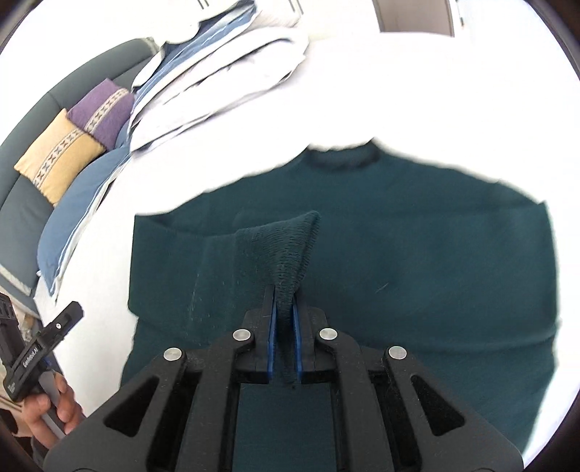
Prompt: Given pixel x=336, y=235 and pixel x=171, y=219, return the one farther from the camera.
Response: Between pixel x=171, y=219 and pixel x=336, y=235, the one that lies farther from the camera is pixel x=171, y=219.

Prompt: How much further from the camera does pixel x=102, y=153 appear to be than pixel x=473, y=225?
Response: Compared with pixel x=473, y=225, pixel x=102, y=153 is farther from the lens by 68.3 centimeters.

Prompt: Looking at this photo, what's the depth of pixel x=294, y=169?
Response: Pixel x=294, y=169 has a depth from the camera of 30.4 centimeters.

